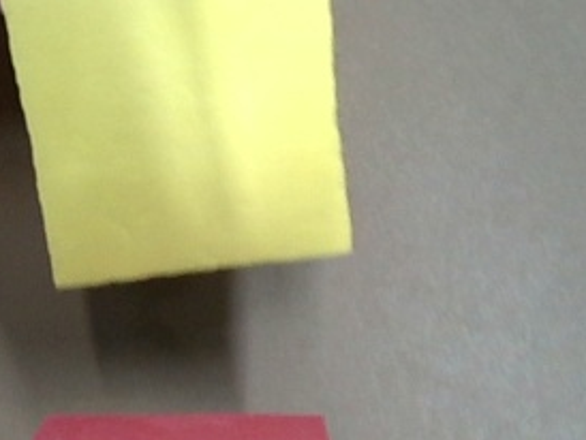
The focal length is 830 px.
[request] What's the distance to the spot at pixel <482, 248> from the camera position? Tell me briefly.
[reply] The depth of the spot at pixel <482, 248> is 9.2 inches.
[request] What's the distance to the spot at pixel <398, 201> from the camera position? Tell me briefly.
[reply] The depth of the spot at pixel <398, 201> is 9.0 inches.
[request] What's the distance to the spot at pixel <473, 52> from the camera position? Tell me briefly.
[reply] The depth of the spot at pixel <473, 52> is 8.7 inches.
